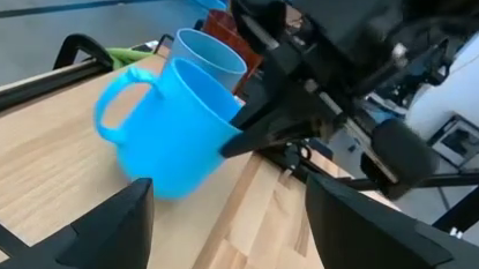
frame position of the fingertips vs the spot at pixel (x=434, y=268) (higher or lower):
higher
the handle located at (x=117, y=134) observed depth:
28.4 cm
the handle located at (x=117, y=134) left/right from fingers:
left 6.9 cm
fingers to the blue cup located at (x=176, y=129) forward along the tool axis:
15.8 cm
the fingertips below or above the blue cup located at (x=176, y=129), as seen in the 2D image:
below
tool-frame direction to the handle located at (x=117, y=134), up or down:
down
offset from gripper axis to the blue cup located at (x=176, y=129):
left 2.4 cm, down 3.9 cm
